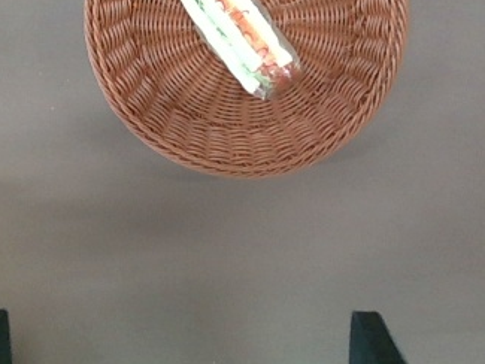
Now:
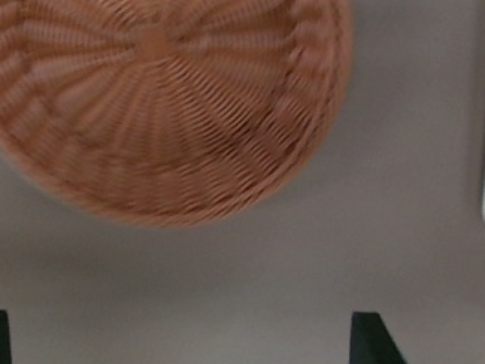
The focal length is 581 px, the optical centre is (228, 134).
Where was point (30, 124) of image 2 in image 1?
[144, 97]
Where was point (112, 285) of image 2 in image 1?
[209, 246]
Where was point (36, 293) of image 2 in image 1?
[142, 259]
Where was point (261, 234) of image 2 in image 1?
[338, 187]
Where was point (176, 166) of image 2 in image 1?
[264, 128]
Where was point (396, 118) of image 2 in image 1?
[446, 72]
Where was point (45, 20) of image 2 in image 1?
[151, 12]
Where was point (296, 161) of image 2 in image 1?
[369, 107]
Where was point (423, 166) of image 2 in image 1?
[472, 112]
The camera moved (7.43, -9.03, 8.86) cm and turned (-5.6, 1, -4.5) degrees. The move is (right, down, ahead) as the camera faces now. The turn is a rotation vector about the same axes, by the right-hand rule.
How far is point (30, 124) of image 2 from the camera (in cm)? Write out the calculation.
In image 1: (144, 97)
Lens distortion: small
With the camera's turn undone = (144, 97) rotated by (5.6, -1, 4.5) degrees = (138, 32)
Parallax in x = 138 - 30 = 108 px
Pixels from centre = 138 - 228 = -90 px
Depth = (focal length · move right - pixels from centre · move ahead) / parallax = (581 · 7.43 - (-90) · 8.86) / 108 = (4316.83 - (-797.4)) / 108 = 5114.23 / 108 = 47.4 cm
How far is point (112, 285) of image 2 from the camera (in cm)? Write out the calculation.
In image 1: (209, 246)
Lens distortion: small
With the camera's turn undone = (209, 246) rotated by (5.6, -1, 4.5) degrees = (193, 186)
Parallax in y = 186 - 285 = -99 px
Pixels from centre = 186 - 134 = 52 px
Depth = (focal length · move down - pixels from centre · move ahead) / parallax = (581 · (-9.03) - 52 · 8.86) / (-99) = (-5246.43 - 460.72) / (-99) = -5707.15 / (-99) = 57.6 cm
